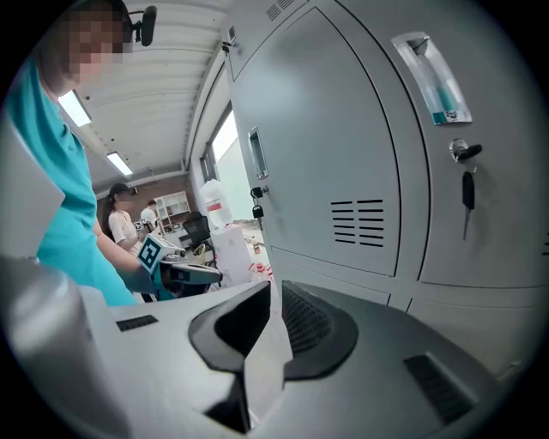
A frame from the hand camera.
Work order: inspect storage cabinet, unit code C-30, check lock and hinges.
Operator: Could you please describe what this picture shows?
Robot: A gripper's wide-angle camera looks out beside grey metal lockers with keys in their locks, while a person in a turquoise top stands at the left and other people are visible farther back in the room.
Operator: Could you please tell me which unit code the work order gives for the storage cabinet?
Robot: The unit code given for the storage cabinet is C-30.
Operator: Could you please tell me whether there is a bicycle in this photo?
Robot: No, there is no bicycle in view.
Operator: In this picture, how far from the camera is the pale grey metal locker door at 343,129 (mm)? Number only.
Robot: 127
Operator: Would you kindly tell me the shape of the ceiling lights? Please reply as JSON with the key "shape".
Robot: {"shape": "rectangular"}
